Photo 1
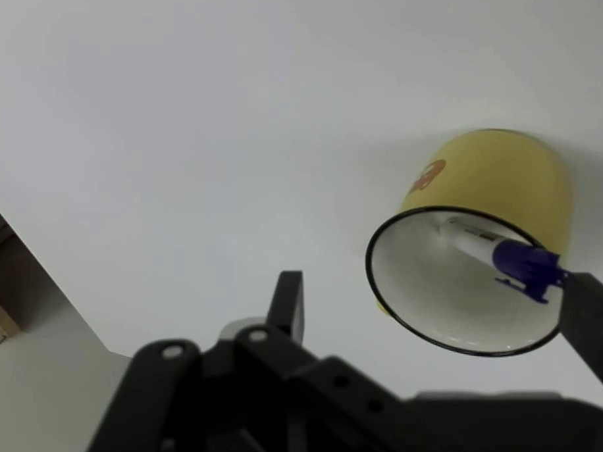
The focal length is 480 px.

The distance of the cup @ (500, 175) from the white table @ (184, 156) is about 10 inches.
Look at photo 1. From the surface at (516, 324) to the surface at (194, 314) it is 16 inches.
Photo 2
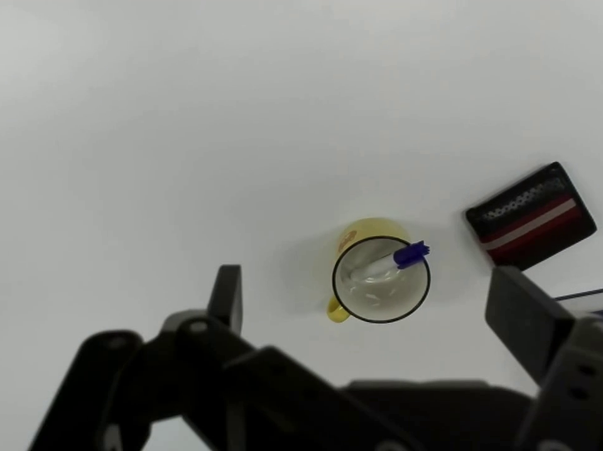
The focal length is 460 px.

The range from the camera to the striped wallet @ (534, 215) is 20 inches.
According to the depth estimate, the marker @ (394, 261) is 18 inches from the camera.
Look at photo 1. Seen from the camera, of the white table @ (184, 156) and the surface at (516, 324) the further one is the white table @ (184, 156).
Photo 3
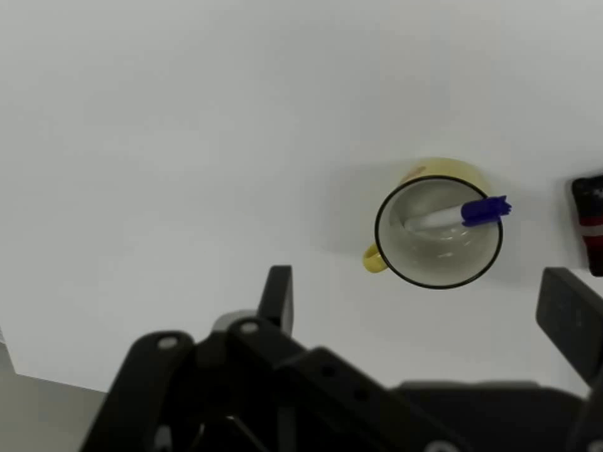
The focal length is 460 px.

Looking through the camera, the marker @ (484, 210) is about 12 inches away.
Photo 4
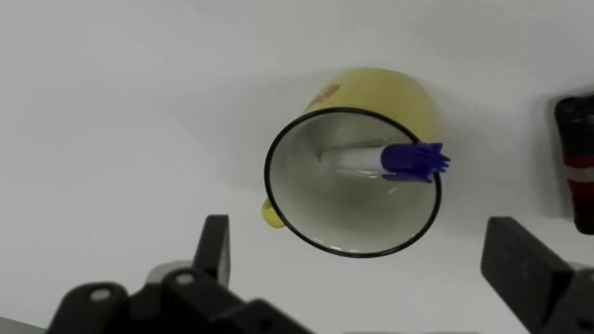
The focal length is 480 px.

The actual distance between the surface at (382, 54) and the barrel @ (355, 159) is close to 3 inches.
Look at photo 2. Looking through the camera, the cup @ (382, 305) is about 19 inches away.
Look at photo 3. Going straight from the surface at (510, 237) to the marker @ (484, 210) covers 5 inches.
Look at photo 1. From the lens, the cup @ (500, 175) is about 9 inches away.
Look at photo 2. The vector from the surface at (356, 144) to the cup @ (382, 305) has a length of 7 inches.
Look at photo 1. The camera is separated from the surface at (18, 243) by 62 inches.
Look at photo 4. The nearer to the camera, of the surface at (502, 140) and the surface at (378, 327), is the surface at (502, 140).
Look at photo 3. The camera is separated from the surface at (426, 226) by 15 inches.
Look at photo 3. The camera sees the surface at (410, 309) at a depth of 19 inches.
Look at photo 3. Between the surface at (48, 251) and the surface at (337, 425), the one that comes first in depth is the surface at (337, 425).
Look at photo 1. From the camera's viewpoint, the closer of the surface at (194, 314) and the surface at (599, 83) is the surface at (599, 83).
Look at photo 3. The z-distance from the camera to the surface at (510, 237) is 17 inches.
